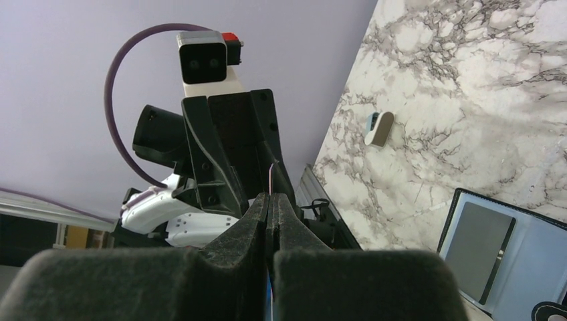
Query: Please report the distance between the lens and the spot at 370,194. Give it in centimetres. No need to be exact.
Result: 50
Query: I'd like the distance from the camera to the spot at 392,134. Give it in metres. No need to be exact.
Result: 0.48
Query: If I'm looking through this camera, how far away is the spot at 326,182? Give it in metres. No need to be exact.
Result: 0.69
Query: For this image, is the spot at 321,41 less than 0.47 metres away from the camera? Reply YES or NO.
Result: NO
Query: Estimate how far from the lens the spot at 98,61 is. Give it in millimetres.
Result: 648
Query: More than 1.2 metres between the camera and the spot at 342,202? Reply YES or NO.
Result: NO
